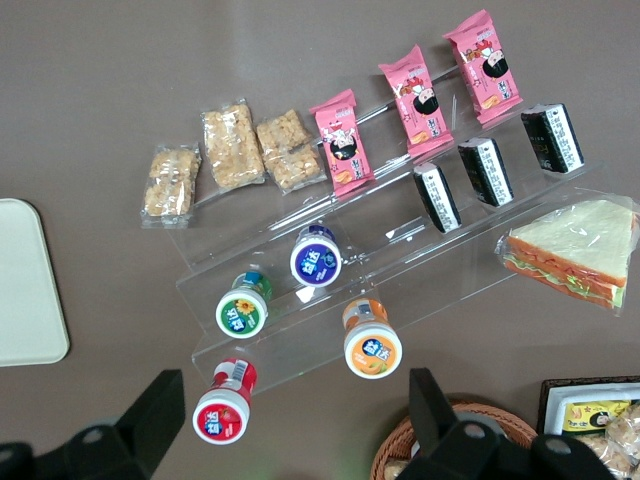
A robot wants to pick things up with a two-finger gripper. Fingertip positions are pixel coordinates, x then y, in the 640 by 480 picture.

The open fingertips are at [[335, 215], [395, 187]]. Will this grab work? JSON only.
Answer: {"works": false, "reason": "slips"}

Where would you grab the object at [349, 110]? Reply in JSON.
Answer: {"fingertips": [[321, 169], [364, 125]]}

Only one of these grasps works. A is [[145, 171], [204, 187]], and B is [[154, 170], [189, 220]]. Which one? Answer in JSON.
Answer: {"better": "A", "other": "too_narrow"}

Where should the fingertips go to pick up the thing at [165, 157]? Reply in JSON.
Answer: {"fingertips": [[141, 184], [203, 191]]}

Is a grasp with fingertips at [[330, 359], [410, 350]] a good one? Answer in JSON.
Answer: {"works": true}

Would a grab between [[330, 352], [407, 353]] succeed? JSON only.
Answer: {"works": true}

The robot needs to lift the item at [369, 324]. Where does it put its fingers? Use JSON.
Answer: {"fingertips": [[334, 347], [405, 330]]}

